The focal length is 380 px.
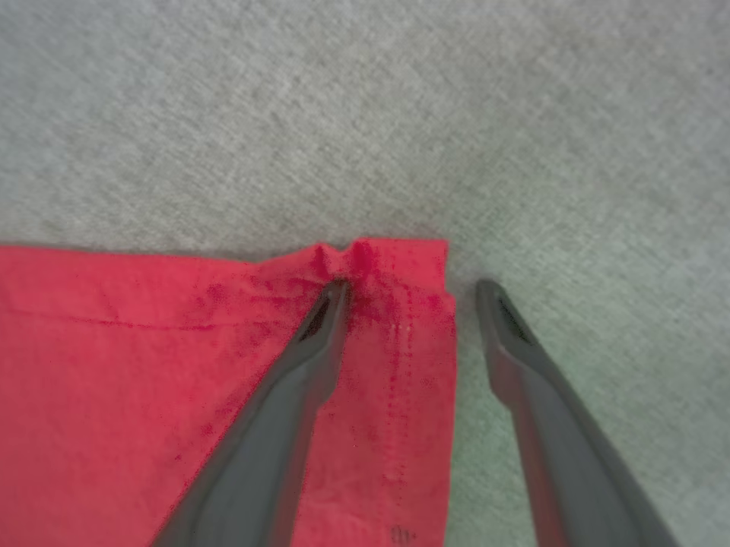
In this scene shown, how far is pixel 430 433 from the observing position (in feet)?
0.311

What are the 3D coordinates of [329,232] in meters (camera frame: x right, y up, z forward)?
(-0.008, 0.009, 0.085)

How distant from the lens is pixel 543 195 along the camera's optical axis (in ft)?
0.268

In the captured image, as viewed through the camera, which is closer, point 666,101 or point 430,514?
point 666,101

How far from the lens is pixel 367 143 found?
0.080 m

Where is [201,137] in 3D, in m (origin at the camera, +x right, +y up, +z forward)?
(-0.034, 0.029, 0.082)

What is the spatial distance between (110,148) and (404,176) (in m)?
0.063

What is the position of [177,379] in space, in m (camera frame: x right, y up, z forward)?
(-0.049, -0.028, 0.102)

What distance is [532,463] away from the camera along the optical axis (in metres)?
0.065

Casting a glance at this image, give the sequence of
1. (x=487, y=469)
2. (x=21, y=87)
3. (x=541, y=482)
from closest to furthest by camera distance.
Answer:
(x=541, y=482) → (x=21, y=87) → (x=487, y=469)

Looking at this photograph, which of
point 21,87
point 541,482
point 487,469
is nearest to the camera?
point 541,482

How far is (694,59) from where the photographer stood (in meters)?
0.074

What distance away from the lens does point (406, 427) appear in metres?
0.095

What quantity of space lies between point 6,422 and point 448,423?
0.122m

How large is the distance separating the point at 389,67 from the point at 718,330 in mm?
109

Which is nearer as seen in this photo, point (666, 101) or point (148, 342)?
point (666, 101)

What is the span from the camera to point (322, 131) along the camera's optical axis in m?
0.080

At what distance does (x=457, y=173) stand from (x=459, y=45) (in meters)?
0.026

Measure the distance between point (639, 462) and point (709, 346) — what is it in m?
0.040

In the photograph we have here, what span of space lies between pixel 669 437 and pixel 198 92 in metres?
0.153

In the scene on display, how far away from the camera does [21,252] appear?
9.2 centimetres

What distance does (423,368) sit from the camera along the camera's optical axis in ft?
0.297

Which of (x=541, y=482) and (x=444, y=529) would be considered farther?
(x=444, y=529)
